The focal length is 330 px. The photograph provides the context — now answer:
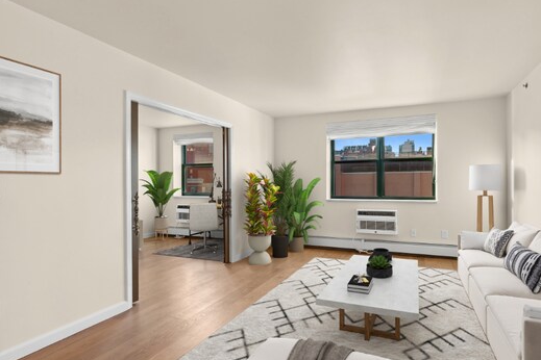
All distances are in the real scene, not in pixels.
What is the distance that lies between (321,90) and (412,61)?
1.35 metres

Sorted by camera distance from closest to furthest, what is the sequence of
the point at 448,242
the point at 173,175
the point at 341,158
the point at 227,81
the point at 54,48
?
the point at 54,48 → the point at 227,81 → the point at 448,242 → the point at 341,158 → the point at 173,175

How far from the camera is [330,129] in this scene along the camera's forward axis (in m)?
6.07

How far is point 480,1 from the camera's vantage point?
2205mm

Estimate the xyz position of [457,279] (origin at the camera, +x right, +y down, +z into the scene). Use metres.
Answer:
(2.32, 1.23, 4.04)

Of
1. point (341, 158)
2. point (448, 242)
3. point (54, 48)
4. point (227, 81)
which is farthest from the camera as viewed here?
point (341, 158)

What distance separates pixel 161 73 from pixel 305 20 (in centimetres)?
190

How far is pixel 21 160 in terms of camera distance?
2.45m

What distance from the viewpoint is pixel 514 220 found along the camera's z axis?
14.7 ft

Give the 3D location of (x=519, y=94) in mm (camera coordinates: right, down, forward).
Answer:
(3238, -1118, 4106)

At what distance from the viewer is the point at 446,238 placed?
5261mm

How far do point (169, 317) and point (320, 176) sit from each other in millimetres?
3847

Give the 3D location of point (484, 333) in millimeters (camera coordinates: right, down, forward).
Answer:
(1718, 1231, 2622)

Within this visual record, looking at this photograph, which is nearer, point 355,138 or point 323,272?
point 323,272

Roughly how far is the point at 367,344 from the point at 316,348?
42.7 inches

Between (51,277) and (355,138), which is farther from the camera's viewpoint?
(355,138)

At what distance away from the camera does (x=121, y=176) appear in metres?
3.25

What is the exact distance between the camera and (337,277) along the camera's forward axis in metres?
3.08

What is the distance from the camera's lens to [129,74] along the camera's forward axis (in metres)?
3.29

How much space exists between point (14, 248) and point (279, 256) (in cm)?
369

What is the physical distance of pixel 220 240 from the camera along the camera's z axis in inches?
269

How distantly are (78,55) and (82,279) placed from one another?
1.90 metres

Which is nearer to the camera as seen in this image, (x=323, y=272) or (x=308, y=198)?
(x=323, y=272)
